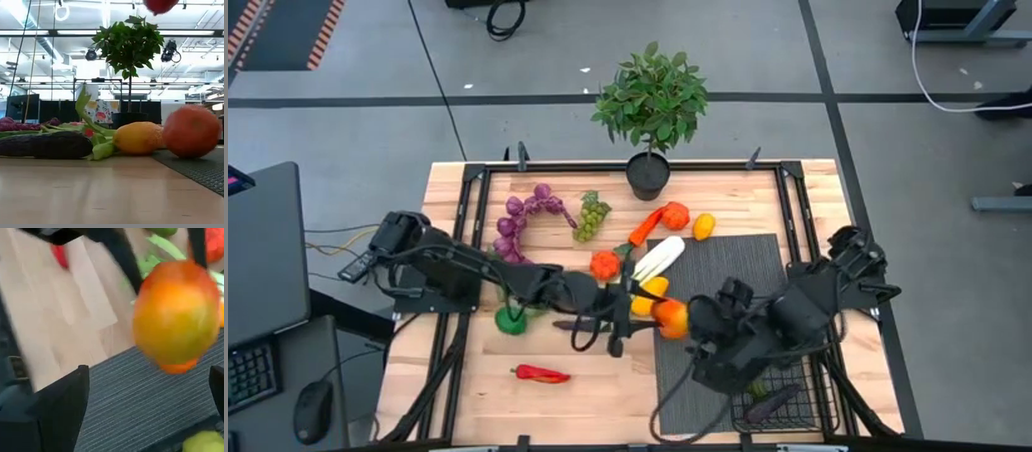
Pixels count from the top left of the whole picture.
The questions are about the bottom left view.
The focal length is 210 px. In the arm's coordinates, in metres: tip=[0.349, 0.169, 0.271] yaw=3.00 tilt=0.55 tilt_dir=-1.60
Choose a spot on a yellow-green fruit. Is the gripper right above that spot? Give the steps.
Yellow-green fruit: at (205, 442)
Spot straight below the gripper: (149, 375)
Error right in the picture ≈ 0.083 m
Error up in the picture ≈ -0.098 m
Picture right, in the arm's axes = (cos(yaw), sin(yaw)) = (cos(3.00), sin(3.00)) = (-0.990, 0.141)
Picture up, in the arm's axes = (-sin(yaw), cos(yaw)) = (-0.141, -0.990)
Move = error right × picture right + error up × picture up = 0.083 × (-0.990, 0.141) + (-0.098) × (-0.141, -0.990) = (-0.068, 0.109) m
Target = tip + move = (0.349, 0.169) + (-0.068, 0.109) = (0.281, 0.278) m
Distance to move = √((-0.068)² + 0.109²) = 0.128 m
Lined up (within 0.02 m)? 0.128 ≥ 0.02, so no
